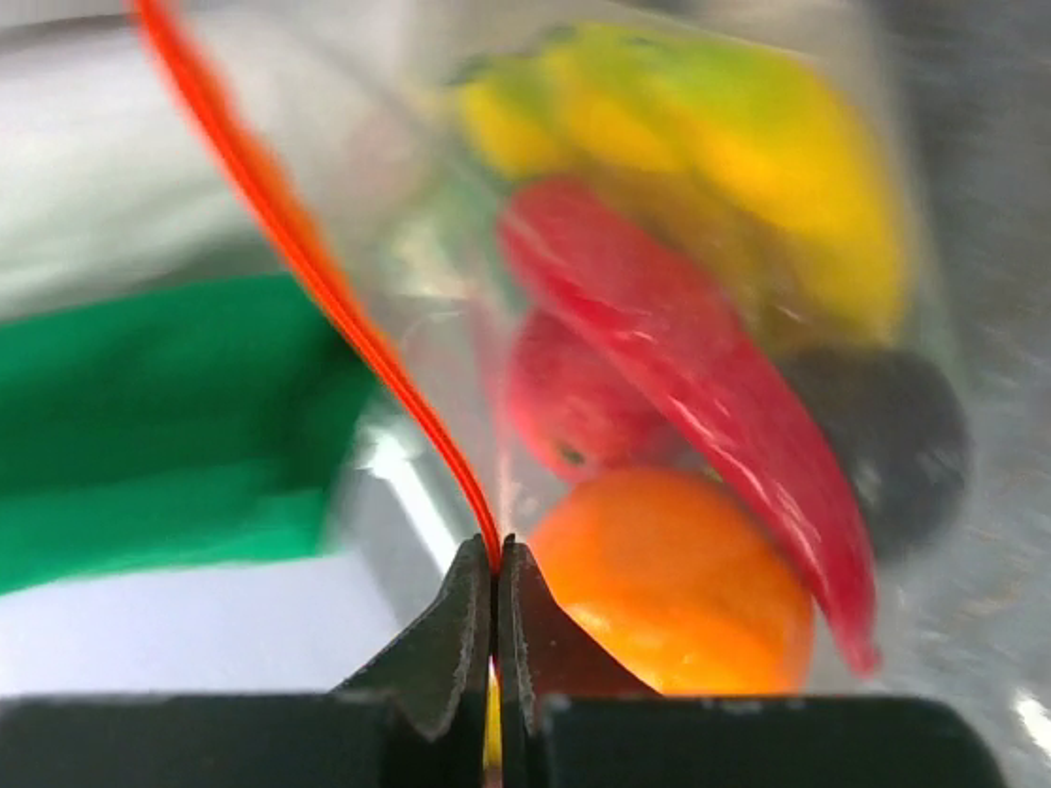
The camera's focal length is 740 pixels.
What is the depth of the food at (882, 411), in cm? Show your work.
Actual size ≈ 8.3 cm
Edges: (851, 349), (941, 525)
Apparent size = √((941 − 851)² + (525 − 349)²) = 198 px
Distance from the camera = focal length × actual size / apparent size = 740 × 8.3 / 198 = 31.0 cm
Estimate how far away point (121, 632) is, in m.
0.858
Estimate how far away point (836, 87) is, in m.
0.291
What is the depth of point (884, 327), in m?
0.303
